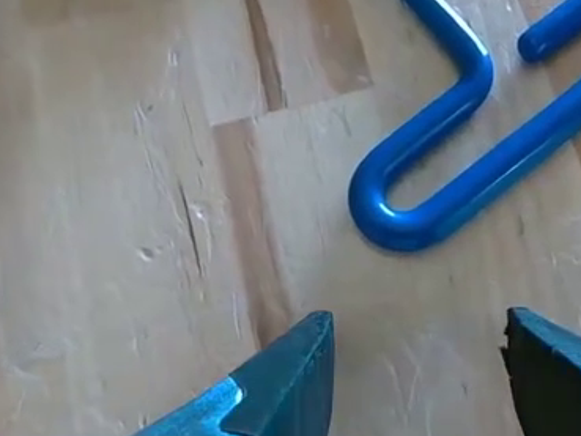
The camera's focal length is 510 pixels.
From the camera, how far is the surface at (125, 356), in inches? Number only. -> 4.9
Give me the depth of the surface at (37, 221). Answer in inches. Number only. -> 5.4
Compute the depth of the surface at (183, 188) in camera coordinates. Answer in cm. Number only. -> 13.3
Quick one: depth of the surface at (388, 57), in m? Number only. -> 0.133
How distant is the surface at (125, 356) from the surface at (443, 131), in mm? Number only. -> 93
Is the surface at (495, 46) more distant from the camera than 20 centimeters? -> no
